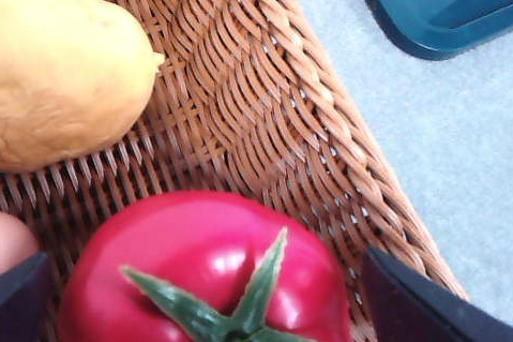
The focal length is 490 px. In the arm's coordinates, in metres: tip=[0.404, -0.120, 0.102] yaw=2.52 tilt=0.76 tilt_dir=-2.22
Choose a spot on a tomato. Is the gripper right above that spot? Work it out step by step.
Tomato: pixel (206, 300)
Spot straight below the gripper: (212, 263)
Error right in the picture ≈ -0.002 m
Error up in the picture ≈ -0.010 m
Picture right, in the arm's axes = (cos(yaw), sin(yaw)) = (cos(2.52), sin(2.52)) = (-0.813, 0.582)
Picture up, in the arm's axes = (-sin(yaw), cos(yaw)) = (-0.582, -0.813)
Move = error right × picture right + error up × picture up = -0.002 × (-0.813, 0.582) + (-0.010) × (-0.582, -0.813) = (0.007, 0.007) m
Goal = tip + move = (0.404, -0.120) + (0.007, 0.007) = (0.411, -0.113) m
Length of the move = √(0.007² + 0.007²) = 0.010 m
Lined up (within 0.02 m)? 0.010 < 0.02, so yes
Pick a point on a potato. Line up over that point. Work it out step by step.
Potato: pixel (2, 71)
Spot straight below the gripper: (212, 263)
Error right in the picture ≈ -0.060 m
Error up in the picture ≈ 0.055 m
Picture right, in the arm's axes = (cos(yaw), sin(yaw)) = (cos(2.52), sin(2.52)) = (-0.813, 0.582)
Picture up, in the arm's axes = (-sin(yaw), cos(yaw)) = (-0.582, -0.813)
Move = error right × picture right + error up × picture up = -0.060 × (-0.813, 0.582) + 0.055 × (-0.582, -0.813) = (0.017, -0.080) m
Goal = tip + move = (0.404, -0.120) + (0.017, -0.080) = (0.421, -0.200) m
Length of the move = √(0.017² + (-0.080)²) = 0.082 m
Lined up already (within 0.02 m)? 0.082 ≥ 0.02, so no
